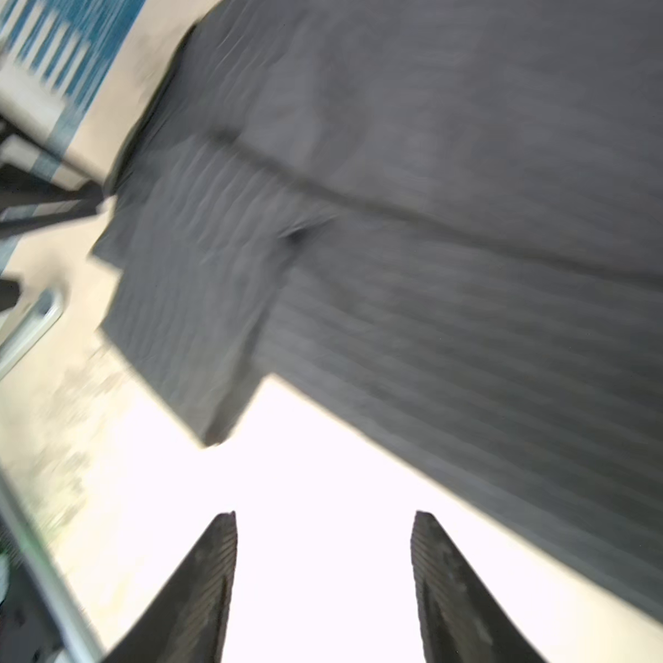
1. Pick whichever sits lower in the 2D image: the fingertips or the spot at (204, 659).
the spot at (204, 659)
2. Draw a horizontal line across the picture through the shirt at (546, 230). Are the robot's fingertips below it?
yes
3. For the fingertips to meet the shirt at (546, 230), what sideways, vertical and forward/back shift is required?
right 12.2 cm / up 4.1 cm / forward 13.8 cm
